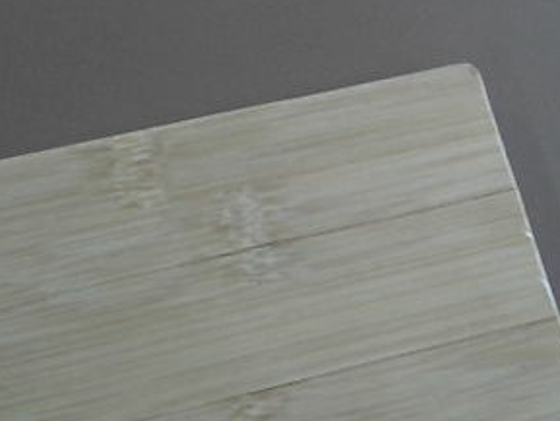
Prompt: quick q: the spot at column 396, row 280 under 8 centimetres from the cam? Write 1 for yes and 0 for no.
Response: 0

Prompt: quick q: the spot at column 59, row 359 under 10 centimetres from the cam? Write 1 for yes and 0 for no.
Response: 0

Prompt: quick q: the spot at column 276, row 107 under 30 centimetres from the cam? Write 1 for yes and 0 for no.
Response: 1

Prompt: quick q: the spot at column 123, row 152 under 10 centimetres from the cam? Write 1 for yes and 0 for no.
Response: 0

